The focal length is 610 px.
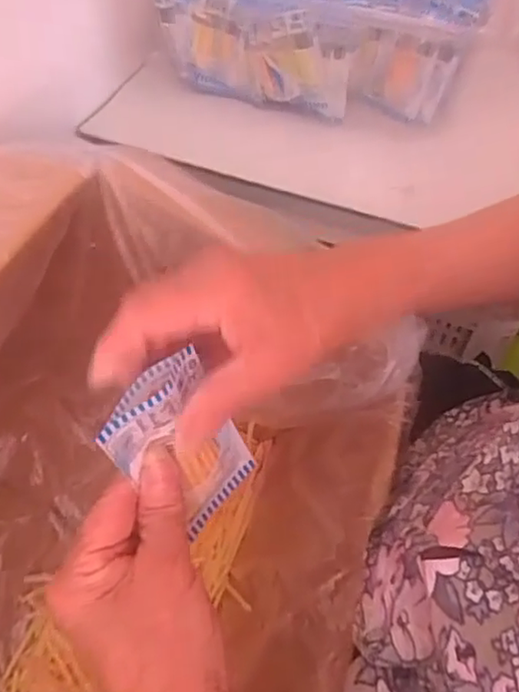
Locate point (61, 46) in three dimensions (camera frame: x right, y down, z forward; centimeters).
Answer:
(-19.3, -29.3, 55.7)

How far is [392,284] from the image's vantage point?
1.061 feet

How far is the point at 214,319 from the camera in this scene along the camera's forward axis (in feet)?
0.944

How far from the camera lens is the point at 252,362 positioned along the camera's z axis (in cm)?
28.8

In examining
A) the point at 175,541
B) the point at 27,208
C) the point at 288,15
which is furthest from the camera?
the point at 288,15

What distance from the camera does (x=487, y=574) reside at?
0.254m

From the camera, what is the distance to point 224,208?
1.324 feet

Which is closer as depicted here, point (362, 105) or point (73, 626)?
point (73, 626)

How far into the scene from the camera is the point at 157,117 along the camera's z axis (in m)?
0.549

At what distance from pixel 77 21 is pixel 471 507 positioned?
0.524 m

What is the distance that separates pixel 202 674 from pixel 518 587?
0.443 feet

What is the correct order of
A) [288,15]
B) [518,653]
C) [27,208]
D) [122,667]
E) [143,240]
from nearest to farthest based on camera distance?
[518,653] → [122,667] → [27,208] → [143,240] → [288,15]

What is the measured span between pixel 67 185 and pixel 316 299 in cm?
16.8

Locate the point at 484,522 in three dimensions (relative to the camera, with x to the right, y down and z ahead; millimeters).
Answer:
(94, 70, 266)

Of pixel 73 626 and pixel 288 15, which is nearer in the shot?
pixel 73 626

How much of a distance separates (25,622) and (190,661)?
290 mm

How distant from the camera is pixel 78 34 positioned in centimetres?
54.8

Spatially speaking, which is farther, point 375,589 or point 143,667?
point 375,589

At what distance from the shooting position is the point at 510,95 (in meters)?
0.539

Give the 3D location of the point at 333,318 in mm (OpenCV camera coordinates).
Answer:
(38, -16, 307)

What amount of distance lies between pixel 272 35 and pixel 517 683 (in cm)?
47.7

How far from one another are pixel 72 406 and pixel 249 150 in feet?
0.906

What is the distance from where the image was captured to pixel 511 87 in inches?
21.08
